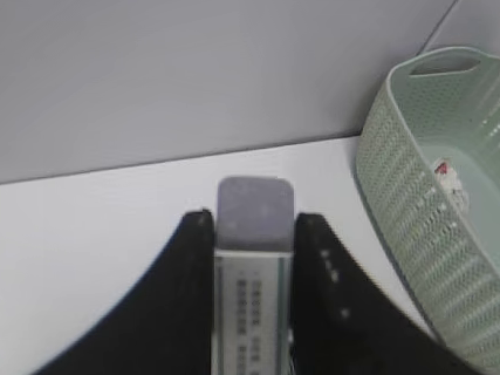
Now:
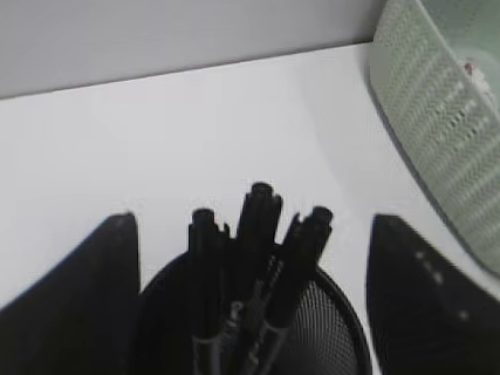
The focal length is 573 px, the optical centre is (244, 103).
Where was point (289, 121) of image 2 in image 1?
hidden
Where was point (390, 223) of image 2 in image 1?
on the gripper
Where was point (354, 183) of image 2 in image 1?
hidden
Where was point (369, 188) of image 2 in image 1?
hidden
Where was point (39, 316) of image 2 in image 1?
on the gripper
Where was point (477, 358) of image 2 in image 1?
on the gripper
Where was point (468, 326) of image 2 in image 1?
on the gripper
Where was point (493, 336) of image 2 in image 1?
on the gripper
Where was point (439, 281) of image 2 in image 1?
on the gripper
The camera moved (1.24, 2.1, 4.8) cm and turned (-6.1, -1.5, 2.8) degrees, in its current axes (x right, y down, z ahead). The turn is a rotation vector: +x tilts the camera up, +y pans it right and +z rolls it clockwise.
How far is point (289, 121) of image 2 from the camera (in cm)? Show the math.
In image 1: hidden, so can't triangulate
Estimated depth ≈ 41.9 cm
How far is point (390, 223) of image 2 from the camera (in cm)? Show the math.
In image 1: it moves with the camera, so can't triangulate
Estimated depth ≈ 11.1 cm
